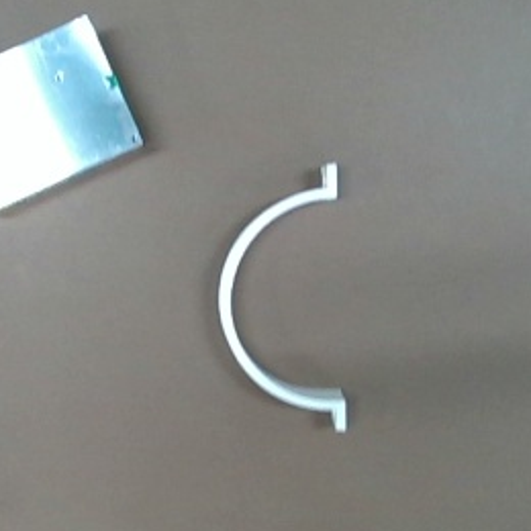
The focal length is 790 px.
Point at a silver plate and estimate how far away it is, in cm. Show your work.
Position in the image: (31, 117)
Endpoints: (4, 51), (62, 180)
Size in pixels = sqrt((62 - 4)**2 + (180 - 51)**2) = 141 px
Physical size ~ 9.9 cm
Depth = focal length * physical size / size in pixels = 790 * 9.9 / 141 = 55.5 cm
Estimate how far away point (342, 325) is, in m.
0.614
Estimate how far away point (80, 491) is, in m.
0.631
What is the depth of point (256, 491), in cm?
62.9
